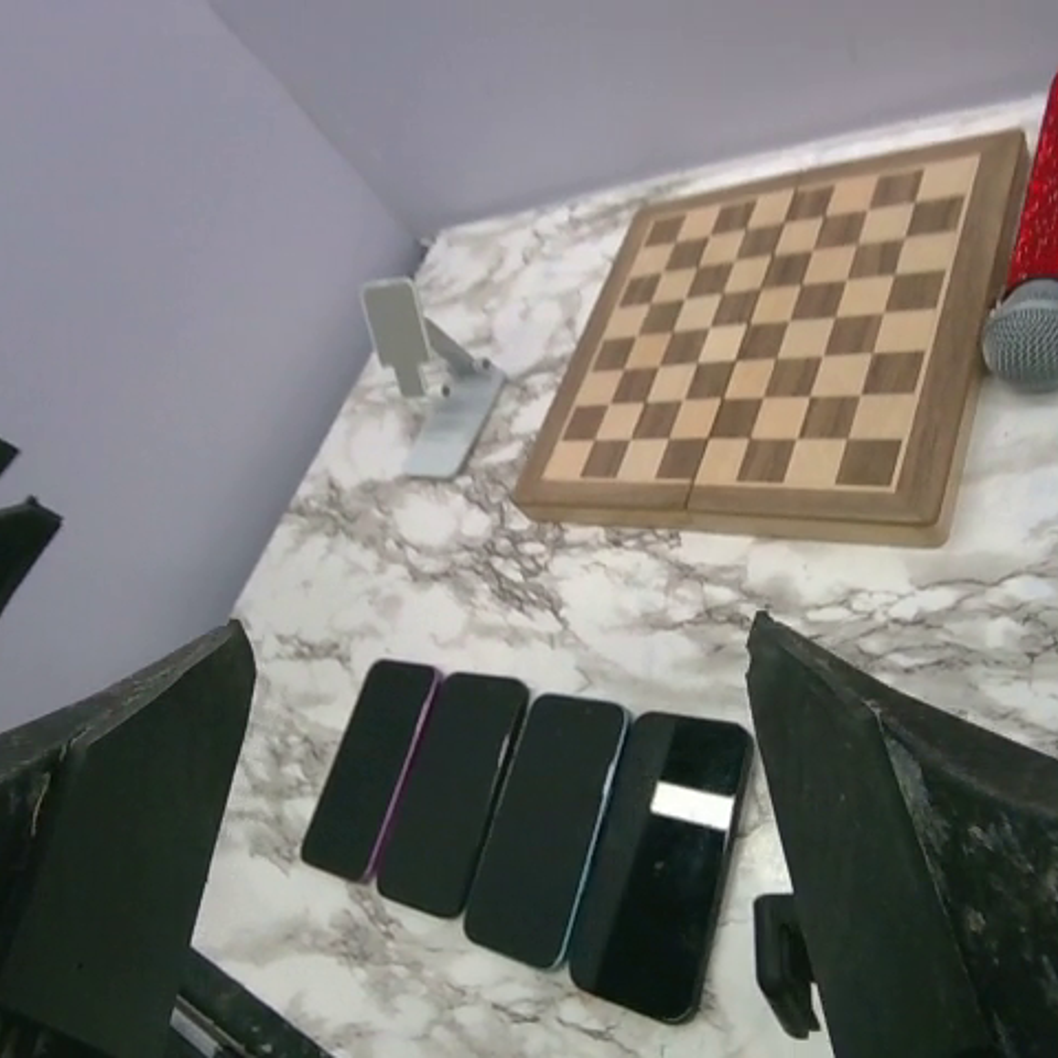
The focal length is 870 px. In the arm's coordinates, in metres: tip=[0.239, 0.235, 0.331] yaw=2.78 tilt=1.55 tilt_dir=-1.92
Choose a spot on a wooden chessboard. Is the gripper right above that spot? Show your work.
Wooden chessboard: pixel (774, 375)
Going straight down, the gripper lands at: (921, 977)
Error right in the picture ≈ 0.011 m, after correcting for the viewing angle (in raw pixels, the point is left of the landing spot)
Error up in the picture ≈ 0.336 m
Picture right, in the arm's axes = (cos(yaw), sin(yaw)) = (cos(2.78), sin(2.78)) = (-0.935, 0.354)
Picture up, in the arm's axes = (-sin(yaw), cos(yaw)) = (-0.354, -0.935)
Move = error right × picture right + error up × picture up = 0.011 × (-0.935, 0.354) + 0.336 × (-0.354, -0.935) = (-0.129, -0.310) m
Target = tip + move = (0.239, 0.235) + (-0.129, -0.310) = (0.110, -0.075) m
Length of the move = √((-0.129)² + (-0.310)²) = 0.336 m
Lined up (within 0.02 m)? 0.336 ≥ 0.02, so no
